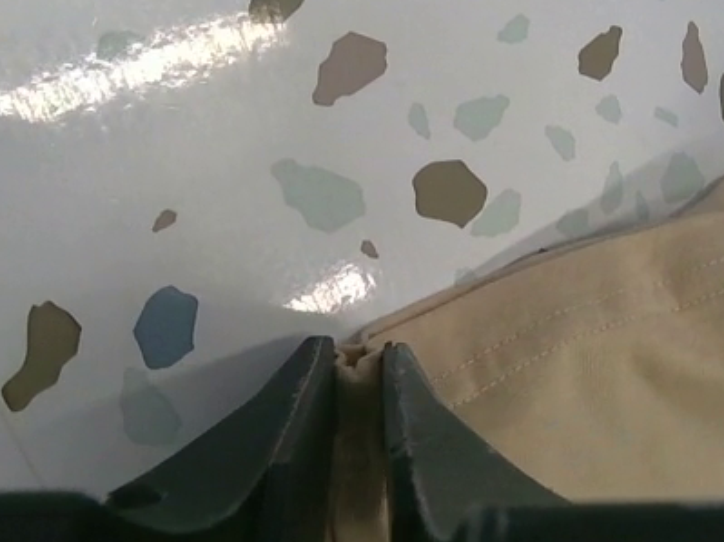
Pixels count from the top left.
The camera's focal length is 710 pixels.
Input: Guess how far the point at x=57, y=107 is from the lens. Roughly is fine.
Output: 12cm.
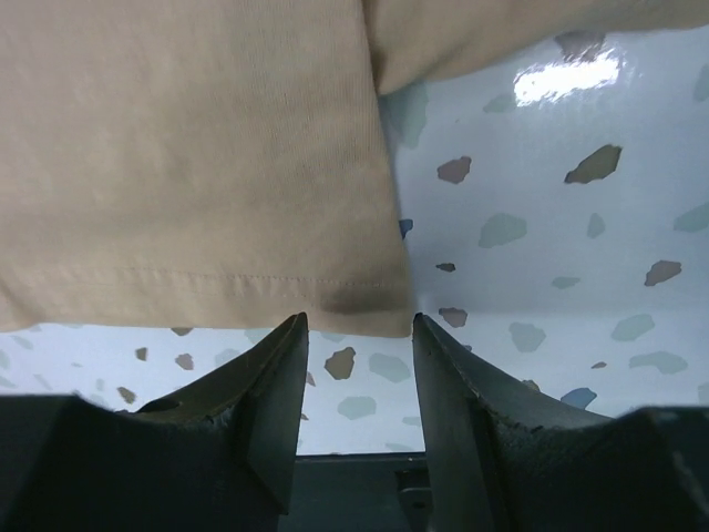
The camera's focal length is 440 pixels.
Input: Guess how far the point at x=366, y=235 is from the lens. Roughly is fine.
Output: 14cm.
